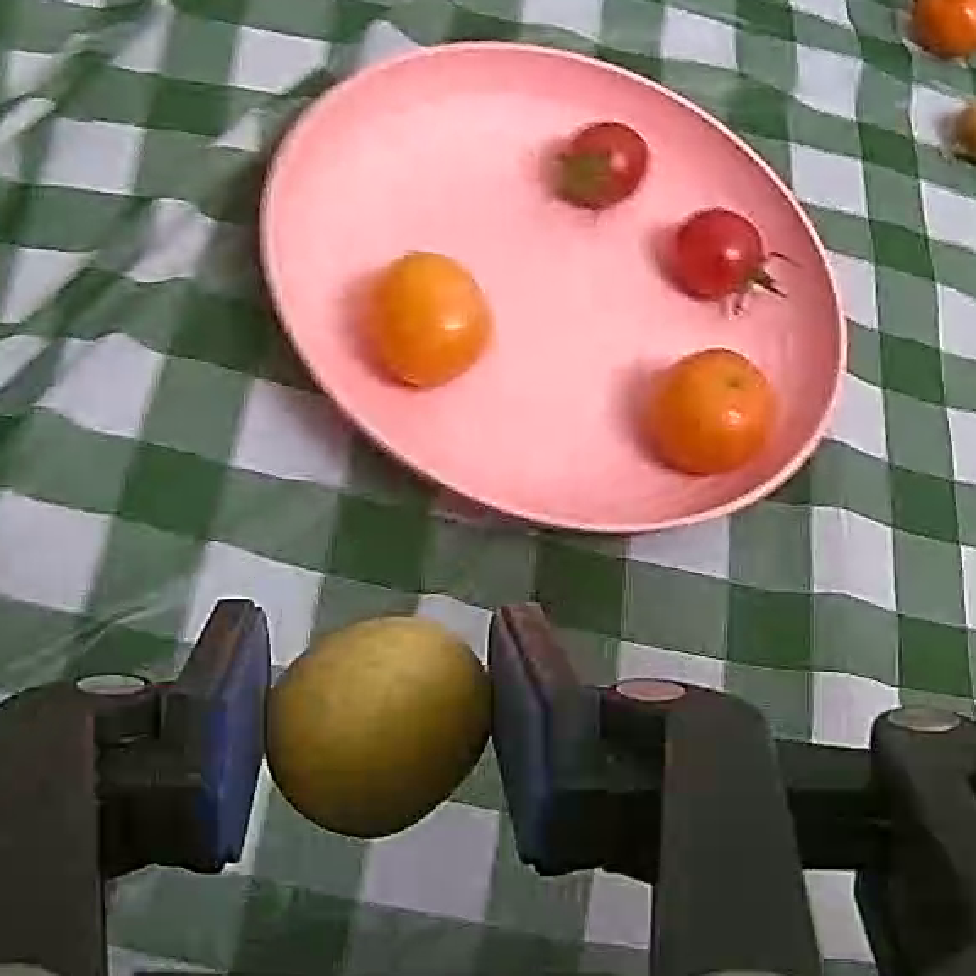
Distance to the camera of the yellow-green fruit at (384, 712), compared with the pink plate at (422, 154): closer.
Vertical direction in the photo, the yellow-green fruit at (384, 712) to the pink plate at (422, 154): up.
